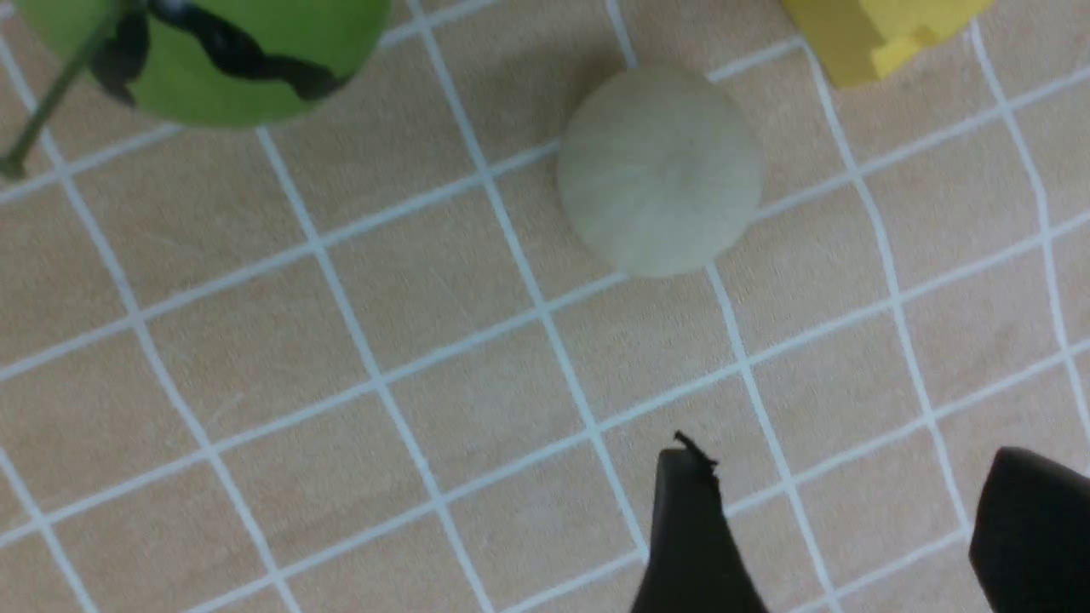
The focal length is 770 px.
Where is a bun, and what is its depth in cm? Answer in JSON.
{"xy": [660, 171], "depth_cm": 20.5}
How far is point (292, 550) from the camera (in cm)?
21.2
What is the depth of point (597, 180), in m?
0.204
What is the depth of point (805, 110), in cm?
21.4
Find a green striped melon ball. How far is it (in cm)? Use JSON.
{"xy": [205, 51], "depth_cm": 13.4}
